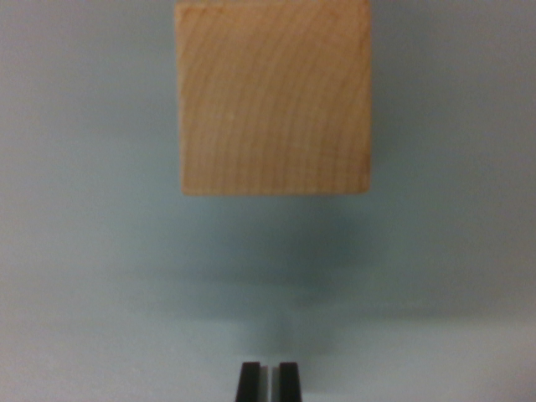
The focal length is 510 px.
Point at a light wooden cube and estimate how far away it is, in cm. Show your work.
Position in the image: (274, 71)
Opposite edges: (179, 97), (370, 97)
Size in pixels = 370 - 179 = 191 px
Actual size ≈ 4.3 cm
Depth = focal length · actual size / size in pixels = 510 · 4.3 / 191 = 11.5 cm
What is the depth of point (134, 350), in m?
0.162
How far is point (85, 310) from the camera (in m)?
0.161
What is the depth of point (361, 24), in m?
0.113
